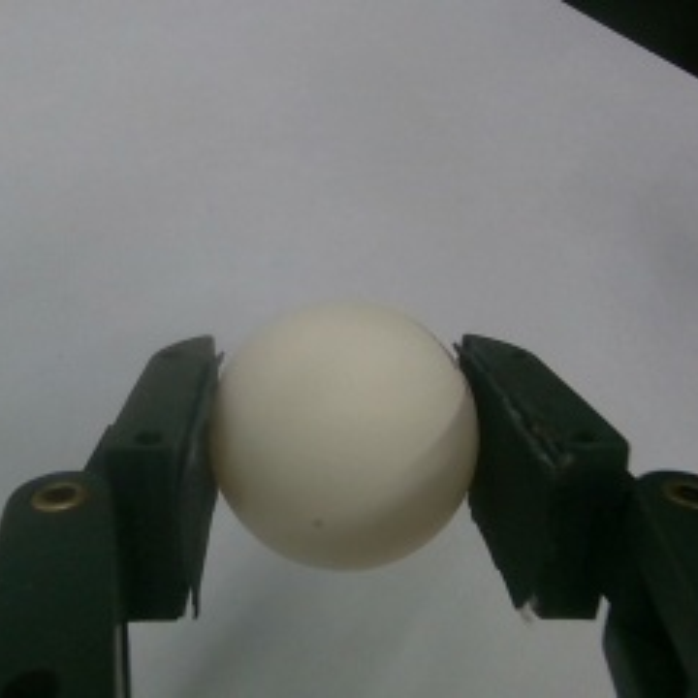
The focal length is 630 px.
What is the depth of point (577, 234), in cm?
27.2
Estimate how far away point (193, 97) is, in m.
0.265
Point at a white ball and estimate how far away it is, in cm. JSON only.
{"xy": [341, 428], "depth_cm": 6.8}
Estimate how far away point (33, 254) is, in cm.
19.6
